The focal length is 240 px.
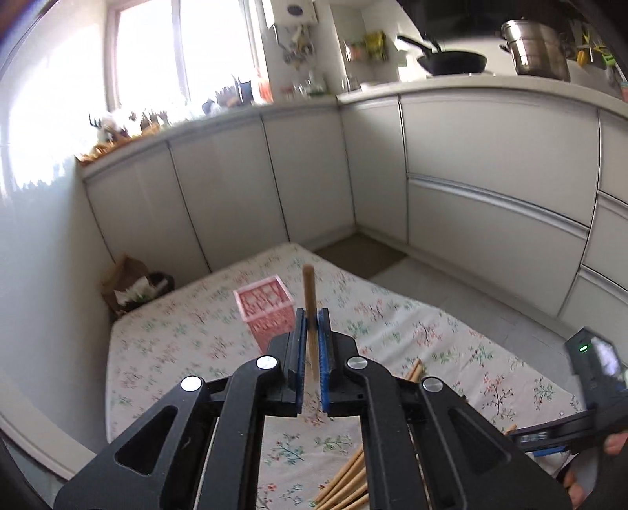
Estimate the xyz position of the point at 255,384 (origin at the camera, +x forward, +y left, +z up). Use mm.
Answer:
(68, 19, -41)

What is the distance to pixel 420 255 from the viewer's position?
101.5cm

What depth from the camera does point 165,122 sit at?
110.6 centimetres

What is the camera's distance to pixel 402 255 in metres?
1.13

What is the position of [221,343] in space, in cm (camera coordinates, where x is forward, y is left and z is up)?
(40.2, 16.9, -15.9)

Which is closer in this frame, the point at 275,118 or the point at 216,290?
the point at 216,290

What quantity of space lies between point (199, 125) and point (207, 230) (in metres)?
0.44

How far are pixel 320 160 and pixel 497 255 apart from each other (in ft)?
2.84

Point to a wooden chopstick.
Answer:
(309, 290)

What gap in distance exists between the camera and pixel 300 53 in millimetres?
1237

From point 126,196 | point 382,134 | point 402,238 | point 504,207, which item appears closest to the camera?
point 504,207

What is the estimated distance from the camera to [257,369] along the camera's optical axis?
7.5cm

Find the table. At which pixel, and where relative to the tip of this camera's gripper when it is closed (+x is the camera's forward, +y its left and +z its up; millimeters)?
[432,326], offset (224, -195, -79)

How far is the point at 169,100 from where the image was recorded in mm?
1089

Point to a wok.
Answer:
[451, 61]

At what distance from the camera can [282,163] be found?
1.01 metres

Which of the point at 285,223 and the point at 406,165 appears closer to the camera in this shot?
the point at 406,165

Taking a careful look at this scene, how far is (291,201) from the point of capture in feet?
3.61

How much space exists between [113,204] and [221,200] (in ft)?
1.55

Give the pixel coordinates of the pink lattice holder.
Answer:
(264, 308)

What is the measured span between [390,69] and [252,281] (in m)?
1.56
